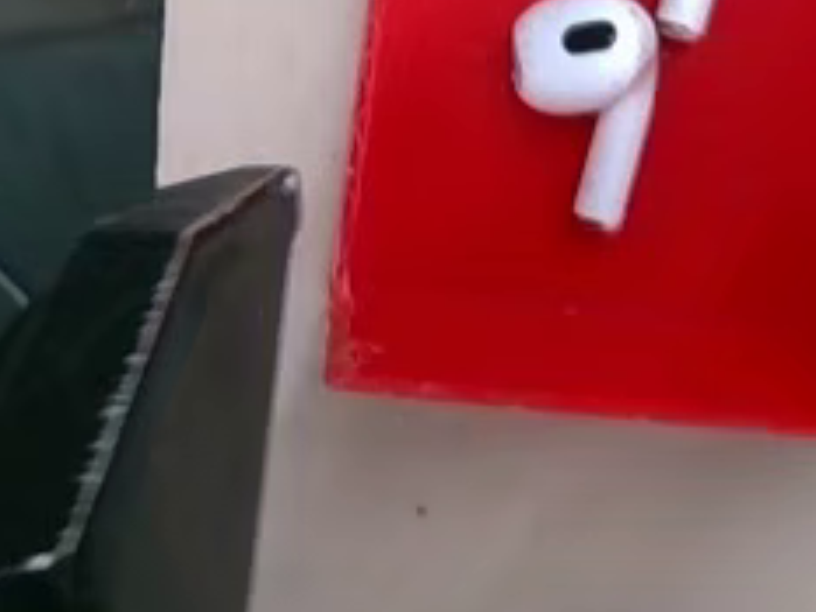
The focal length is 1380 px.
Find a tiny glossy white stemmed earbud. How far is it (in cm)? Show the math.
Position in the image: (586, 43)
Opposite edges: (537, 110), (649, 110)
Size in pixels = 649 - 537 = 112 px
Real size ~ 1.4 cm
Distance = focal length * real size / size in pixels = 1380 * 1.4 / 112 = 17.2 cm
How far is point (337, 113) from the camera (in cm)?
17.2
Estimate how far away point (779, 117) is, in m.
0.18
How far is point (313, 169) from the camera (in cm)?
17.3
